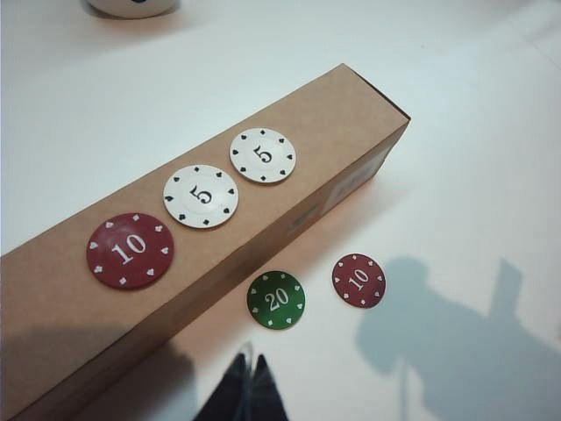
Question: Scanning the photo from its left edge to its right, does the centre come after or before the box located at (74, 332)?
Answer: After

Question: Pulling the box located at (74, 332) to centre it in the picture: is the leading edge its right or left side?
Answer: Right

